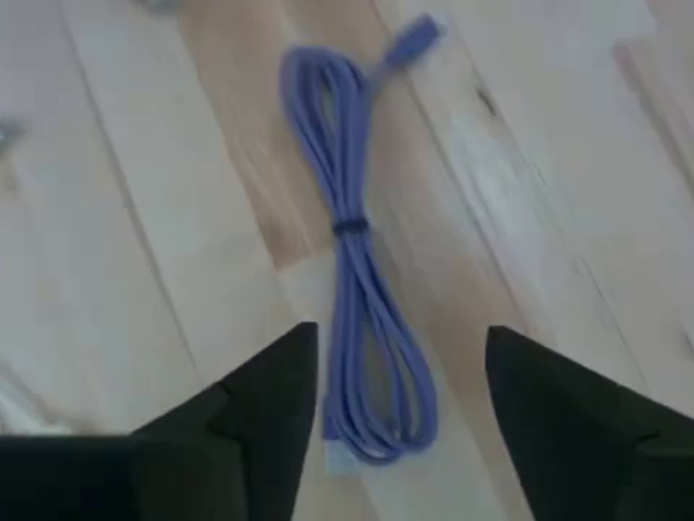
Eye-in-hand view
The coil @ (393, 420): less than 40 centimetres from camera? Return a boolean.
=> true
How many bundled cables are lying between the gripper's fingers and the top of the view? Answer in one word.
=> One
Tell me how far it is between the surface at (641, 271) and the coil @ (393, 420).
=> 10.6 centimetres
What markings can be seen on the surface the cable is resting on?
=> Plank seams, grain and dark knots
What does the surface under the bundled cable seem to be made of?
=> It seems to be made of pale wood.
